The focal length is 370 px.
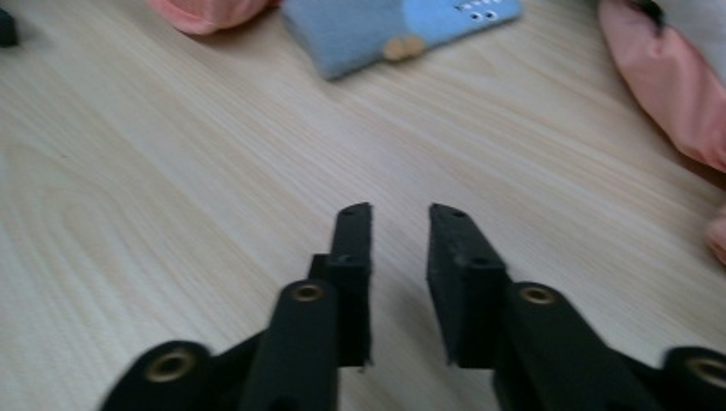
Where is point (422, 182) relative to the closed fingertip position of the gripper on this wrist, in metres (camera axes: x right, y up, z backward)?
(0.014, 0.015, -0.033)

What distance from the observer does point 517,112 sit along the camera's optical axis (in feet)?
0.519

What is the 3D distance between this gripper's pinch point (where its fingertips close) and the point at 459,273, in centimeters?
4.1

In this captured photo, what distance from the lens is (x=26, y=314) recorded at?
0.430 ft

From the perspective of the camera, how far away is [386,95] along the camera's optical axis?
168 mm

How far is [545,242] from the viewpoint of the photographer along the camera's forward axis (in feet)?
0.428

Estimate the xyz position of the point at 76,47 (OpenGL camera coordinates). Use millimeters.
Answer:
(-156, 86, -201)

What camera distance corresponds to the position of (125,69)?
0.619 feet

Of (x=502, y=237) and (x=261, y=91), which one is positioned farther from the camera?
(x=261, y=91)

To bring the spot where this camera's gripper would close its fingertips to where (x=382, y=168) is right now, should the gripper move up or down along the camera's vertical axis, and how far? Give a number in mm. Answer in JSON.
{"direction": "up", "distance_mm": 21}

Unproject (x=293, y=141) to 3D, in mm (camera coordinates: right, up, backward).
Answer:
(-29, 27, -159)

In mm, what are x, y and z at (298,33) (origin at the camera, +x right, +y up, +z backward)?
(-31, 83, -178)

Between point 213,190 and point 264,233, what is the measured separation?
0.100 ft

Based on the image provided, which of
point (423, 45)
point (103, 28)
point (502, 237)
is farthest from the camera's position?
point (103, 28)

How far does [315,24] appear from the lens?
0.166m

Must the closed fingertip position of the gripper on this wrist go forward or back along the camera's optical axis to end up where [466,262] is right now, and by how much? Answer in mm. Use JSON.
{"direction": "back", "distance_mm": 40}

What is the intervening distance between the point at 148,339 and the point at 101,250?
4.3cm

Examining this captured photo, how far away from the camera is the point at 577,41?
17.6 centimetres

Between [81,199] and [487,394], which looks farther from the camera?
[81,199]

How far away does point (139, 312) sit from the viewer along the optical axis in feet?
0.420

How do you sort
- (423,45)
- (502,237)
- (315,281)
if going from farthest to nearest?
(423,45) → (502,237) → (315,281)

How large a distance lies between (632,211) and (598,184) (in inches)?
0.58

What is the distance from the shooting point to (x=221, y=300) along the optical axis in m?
0.128

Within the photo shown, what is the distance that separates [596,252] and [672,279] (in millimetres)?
23

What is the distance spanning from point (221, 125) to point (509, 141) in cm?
12.4

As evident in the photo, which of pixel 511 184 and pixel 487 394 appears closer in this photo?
pixel 487 394

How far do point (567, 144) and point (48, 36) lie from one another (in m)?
0.274
